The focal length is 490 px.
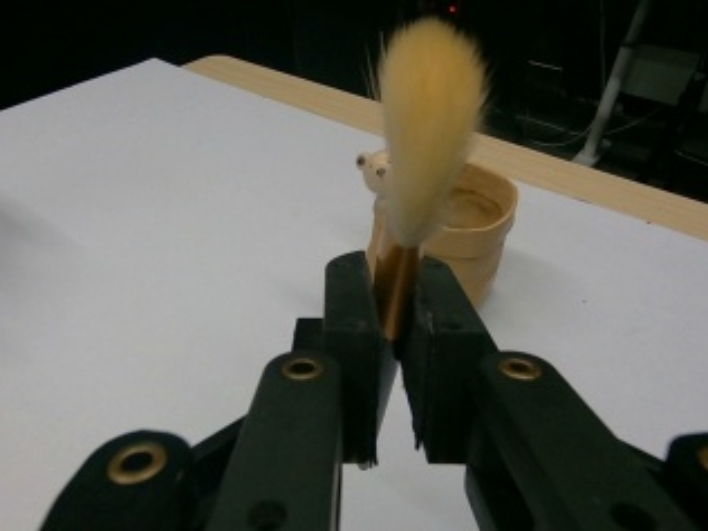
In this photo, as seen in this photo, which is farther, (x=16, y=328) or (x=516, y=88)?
(x=516, y=88)

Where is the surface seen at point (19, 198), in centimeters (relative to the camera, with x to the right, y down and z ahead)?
(-28.3, -5.7, 40.1)

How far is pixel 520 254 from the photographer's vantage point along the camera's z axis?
0.35 m

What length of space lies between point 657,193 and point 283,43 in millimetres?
1448

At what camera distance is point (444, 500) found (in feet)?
0.73

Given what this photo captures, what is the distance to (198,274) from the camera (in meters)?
0.33

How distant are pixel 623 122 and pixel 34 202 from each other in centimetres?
187.9

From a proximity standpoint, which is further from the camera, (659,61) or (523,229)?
(659,61)

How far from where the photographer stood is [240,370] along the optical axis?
275 millimetres

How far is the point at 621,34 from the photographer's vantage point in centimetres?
158.9

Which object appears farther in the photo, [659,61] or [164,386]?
[659,61]

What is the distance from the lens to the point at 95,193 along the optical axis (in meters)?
0.41

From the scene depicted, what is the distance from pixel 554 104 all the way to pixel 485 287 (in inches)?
78.09

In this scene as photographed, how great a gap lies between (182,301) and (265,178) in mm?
152

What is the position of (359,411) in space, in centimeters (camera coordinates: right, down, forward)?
(0.1, 2.3, 7.6)

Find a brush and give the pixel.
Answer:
(429,119)

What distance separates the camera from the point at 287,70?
5.422 ft

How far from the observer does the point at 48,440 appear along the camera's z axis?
243mm
